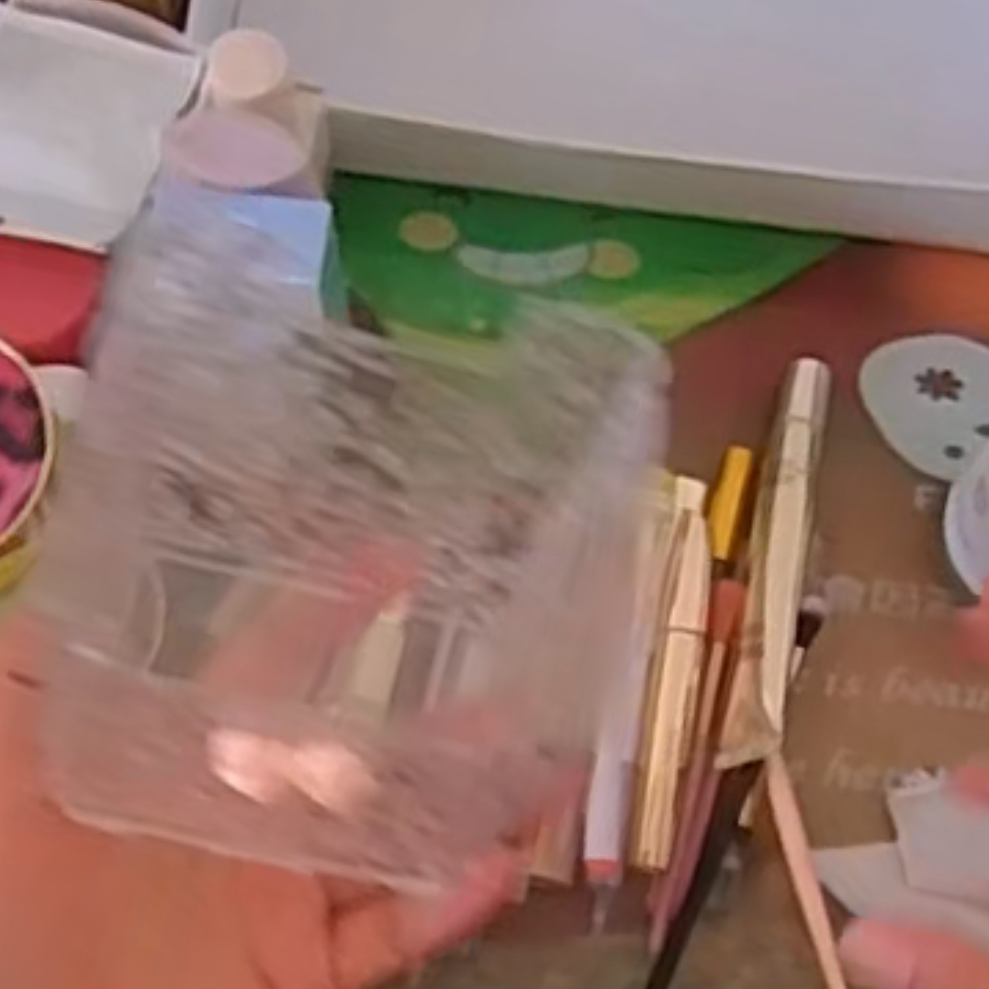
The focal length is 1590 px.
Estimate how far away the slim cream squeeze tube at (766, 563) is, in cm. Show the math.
Endpoints: (807, 357), (748, 765)
Physical size ~ 13.5 cm
Apparent size = sqrt((807 - 748)**2 + (765 - 357)**2) = 412 px
Distance from the camera = focal length * physical size / apparent size = 1590 * 13.5 / 412 = 52.1 cm
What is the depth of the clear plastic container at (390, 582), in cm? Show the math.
Endpoints: (204, 189), (66, 810)
Physical size ~ 13.3 cm
Apparent size = sqrt((204 - 66)**2 + (810 - 189)**2) = 636 px
Distance from the camera = focal length * physical size / apparent size = 1590 * 13.3 / 636 = 33.2 cm
